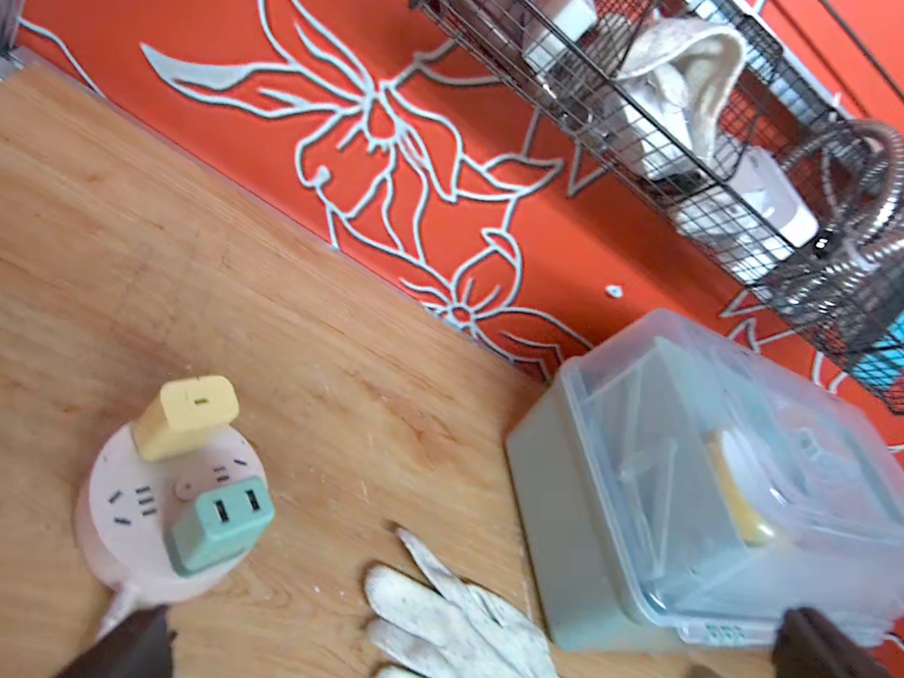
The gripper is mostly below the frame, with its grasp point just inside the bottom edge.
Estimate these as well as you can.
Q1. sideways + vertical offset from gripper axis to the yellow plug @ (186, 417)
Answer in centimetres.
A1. To line the gripper up with the yellow plug @ (186, 417) in its own frame, it should move 15.1 cm left and 11.8 cm down.

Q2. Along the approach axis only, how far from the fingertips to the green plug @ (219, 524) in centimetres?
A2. Still 16.3 cm.

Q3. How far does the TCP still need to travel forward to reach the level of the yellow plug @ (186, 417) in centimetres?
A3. 20.8 cm forward.

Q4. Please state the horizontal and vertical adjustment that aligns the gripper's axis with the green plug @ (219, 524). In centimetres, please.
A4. Aligning the claw with the green plug @ (219, 524) in gripper coordinates takes 12.3 cm left and 14.7 cm down.

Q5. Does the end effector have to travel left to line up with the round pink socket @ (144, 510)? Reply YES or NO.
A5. YES

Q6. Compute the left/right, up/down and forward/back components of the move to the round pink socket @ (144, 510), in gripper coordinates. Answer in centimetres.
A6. Move 17.4 cm left, 16.0 cm down and 18.4 cm forward.

